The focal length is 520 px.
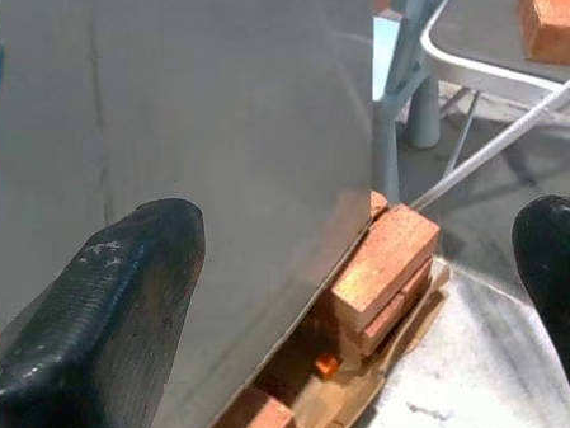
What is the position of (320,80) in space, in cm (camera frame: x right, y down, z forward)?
(3.5, -13.0, 50.2)

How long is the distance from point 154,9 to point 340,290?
1.697 feet

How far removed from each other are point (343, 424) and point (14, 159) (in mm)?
622

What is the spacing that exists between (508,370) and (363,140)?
0.474 m

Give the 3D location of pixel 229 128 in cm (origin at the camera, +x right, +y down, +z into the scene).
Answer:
(-4.4, -6.7, 41.3)

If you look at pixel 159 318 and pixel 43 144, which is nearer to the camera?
pixel 159 318

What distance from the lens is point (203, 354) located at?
0.527 m

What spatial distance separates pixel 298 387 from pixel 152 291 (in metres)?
0.811

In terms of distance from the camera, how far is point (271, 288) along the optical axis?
23.32 inches

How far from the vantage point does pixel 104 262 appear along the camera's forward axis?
0.238ft

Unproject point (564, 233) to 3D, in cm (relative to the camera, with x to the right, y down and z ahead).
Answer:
(4.6, 0.3, 8.0)

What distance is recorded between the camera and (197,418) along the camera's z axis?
0.571 m

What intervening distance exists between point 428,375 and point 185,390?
46.0cm

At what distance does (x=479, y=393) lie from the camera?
2.643 feet

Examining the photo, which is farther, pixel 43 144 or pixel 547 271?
pixel 43 144

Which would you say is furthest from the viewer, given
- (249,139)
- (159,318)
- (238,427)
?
(238,427)

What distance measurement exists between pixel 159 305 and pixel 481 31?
0.827 metres

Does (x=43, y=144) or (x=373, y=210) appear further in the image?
(x=373, y=210)

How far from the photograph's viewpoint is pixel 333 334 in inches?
32.49

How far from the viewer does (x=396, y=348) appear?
2.667ft

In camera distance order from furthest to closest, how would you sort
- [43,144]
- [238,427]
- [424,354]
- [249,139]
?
1. [424,354]
2. [238,427]
3. [249,139]
4. [43,144]

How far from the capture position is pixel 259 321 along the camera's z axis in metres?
0.600

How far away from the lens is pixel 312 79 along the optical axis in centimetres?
48.7
